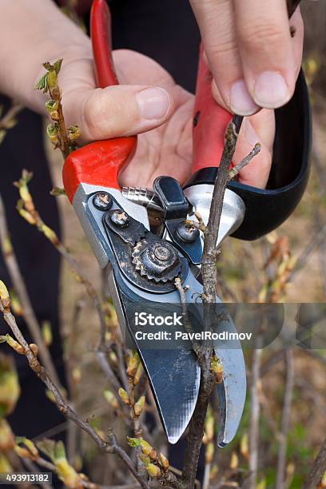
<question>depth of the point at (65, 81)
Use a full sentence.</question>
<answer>The depth of the point at (65, 81) is 0.471 meters.</answer>
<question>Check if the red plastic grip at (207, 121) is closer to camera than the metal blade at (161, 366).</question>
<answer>no</answer>
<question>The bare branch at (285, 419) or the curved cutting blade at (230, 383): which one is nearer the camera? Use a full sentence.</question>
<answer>Measured from the camera, the closer of the bare branch at (285, 419) and the curved cutting blade at (230, 383) is the curved cutting blade.</answer>
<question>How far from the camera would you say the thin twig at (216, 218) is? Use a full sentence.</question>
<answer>The distance from the camera to the thin twig at (216, 218) is 0.335 meters.</answer>
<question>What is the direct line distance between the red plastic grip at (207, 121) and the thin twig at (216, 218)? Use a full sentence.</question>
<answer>A straight line from the red plastic grip at (207, 121) to the thin twig at (216, 218) would be 0.136 meters long.</answer>
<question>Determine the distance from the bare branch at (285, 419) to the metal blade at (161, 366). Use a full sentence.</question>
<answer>The bare branch at (285, 419) and the metal blade at (161, 366) sit about 0.227 meters from each other.</answer>
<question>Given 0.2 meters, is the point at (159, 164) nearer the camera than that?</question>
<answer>no</answer>
